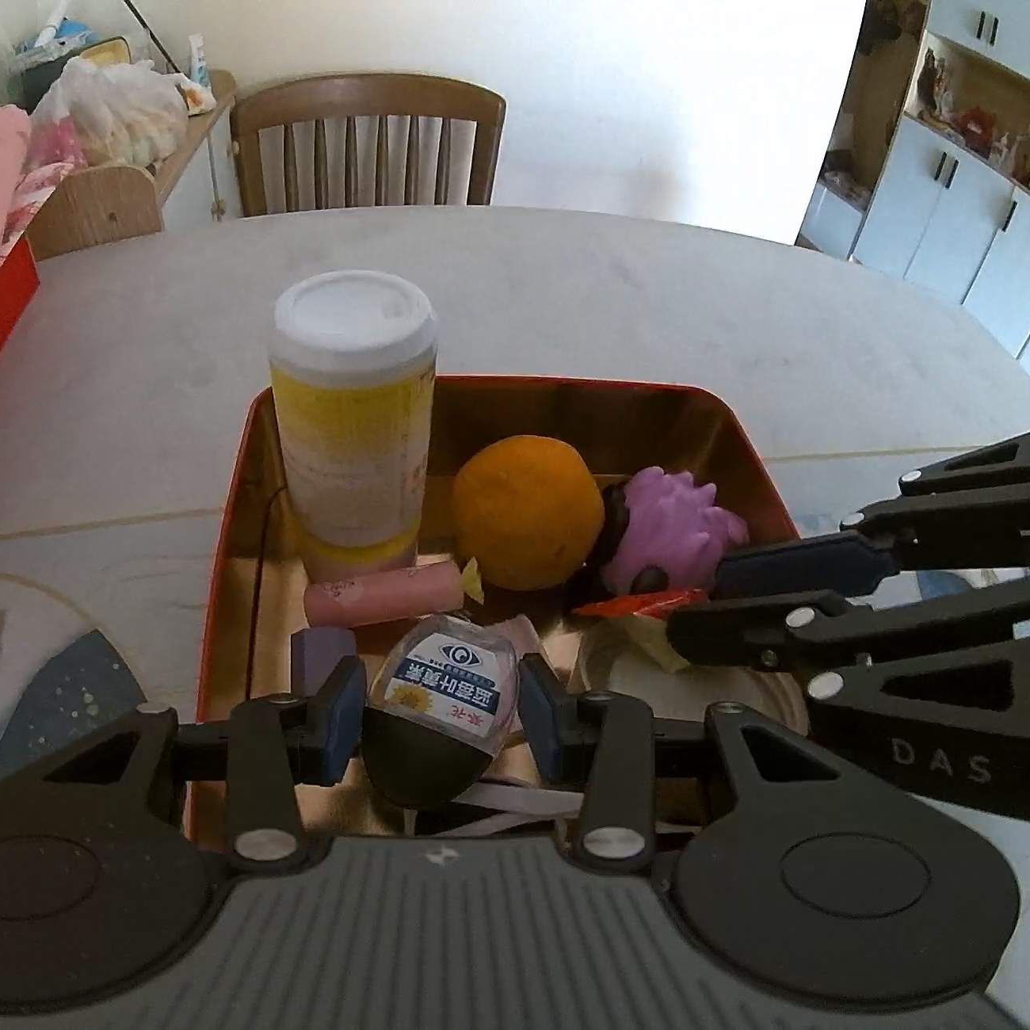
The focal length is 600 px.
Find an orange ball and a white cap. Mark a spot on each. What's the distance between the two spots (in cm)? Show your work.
Orange ball: at (528, 509), depth ≈ 18.3 cm
White cap: at (343, 327), depth ≈ 13.7 cm
Gap in the image plane ≈ 6.6 cm
Depth gap = 18.3 - 13.7 = 4.6 cm
Straight-line distance = sqrt(gap in the image plane^2 + depth gap^2) = sqrt(6.6^2 + 4.6^2) = 8.0 cm
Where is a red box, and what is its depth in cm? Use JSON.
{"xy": [13, 288], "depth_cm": 32.0}
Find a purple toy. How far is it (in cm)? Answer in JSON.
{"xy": [677, 534], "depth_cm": 18.5}
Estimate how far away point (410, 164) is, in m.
0.894
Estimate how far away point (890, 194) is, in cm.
167.9
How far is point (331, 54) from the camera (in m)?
0.755
